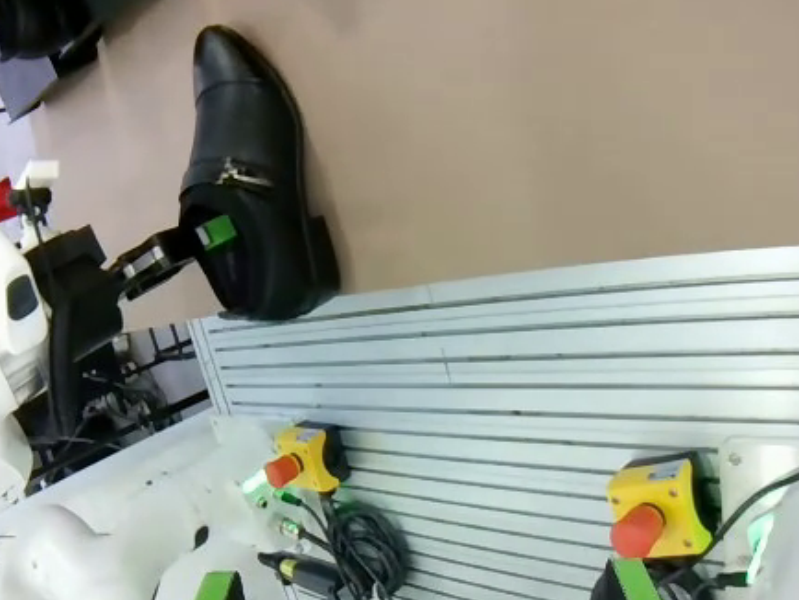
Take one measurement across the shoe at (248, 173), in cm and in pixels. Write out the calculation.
Physical size ~ 10.0 cm
Edges: (183, 189), (302, 160)
Size in pixels = sqrt((302 - 183)**2 + (189 - 160)**2) = 122 px
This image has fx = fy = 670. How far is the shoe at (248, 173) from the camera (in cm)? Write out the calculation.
Depth = focal length * physical size / size in pixels = 670 * 10.0 / 122 = 54.9 cm
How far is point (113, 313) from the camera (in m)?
0.476
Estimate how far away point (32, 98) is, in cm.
72.0
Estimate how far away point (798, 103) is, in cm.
29.1
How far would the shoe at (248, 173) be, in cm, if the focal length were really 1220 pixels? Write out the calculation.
Depth = focal length * physical size / size in pixels = 1220 * 10.0 / 122 = 100.0 cm
